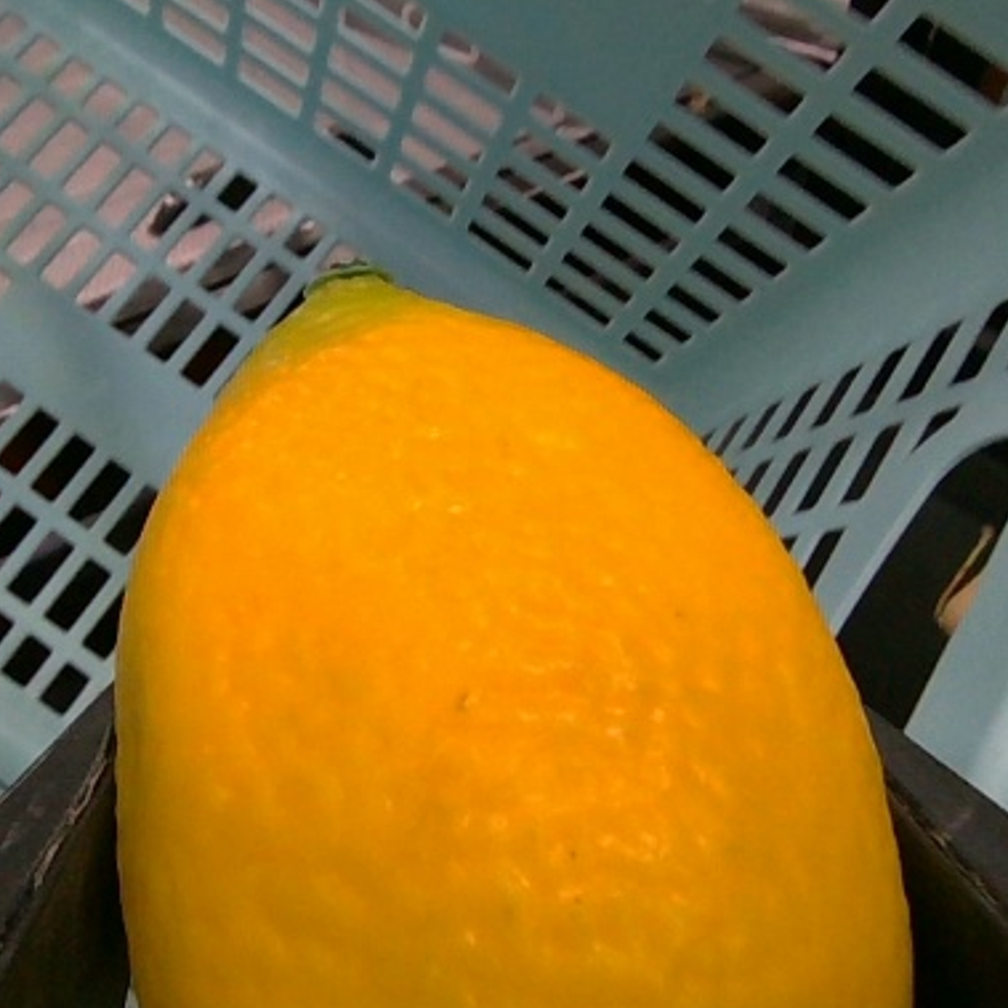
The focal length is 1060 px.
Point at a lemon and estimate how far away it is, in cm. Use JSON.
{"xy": [504, 788], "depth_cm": 6.2}
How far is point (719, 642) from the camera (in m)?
0.070
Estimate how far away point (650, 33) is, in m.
0.249
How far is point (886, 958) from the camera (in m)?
0.070
